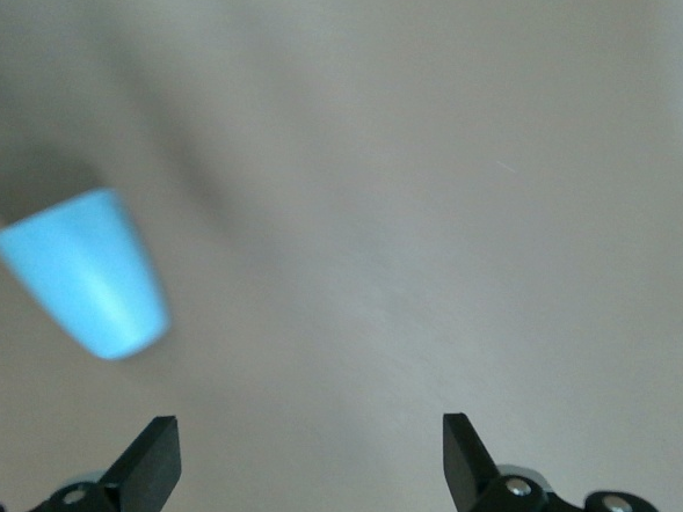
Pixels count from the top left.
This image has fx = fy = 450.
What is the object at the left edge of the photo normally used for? Holding drinks.
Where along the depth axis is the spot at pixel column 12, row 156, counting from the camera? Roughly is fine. Estimated at 0.32 metres.
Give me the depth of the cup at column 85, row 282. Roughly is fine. Roughly 0.30 metres from the viewpoint.
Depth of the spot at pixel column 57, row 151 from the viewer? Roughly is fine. Somewhere near 0.33 metres.
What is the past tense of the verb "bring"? The past tense of "bring" is "brought".
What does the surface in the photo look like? It is a plain, smooth, greyish surface with soft reflections and shadows.
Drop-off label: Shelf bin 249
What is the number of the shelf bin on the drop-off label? Bin 249
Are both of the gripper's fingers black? Yes, both are black.
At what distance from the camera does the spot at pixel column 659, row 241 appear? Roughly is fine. The spot at pixel column 659, row 241 sits about 0.44 metres away.
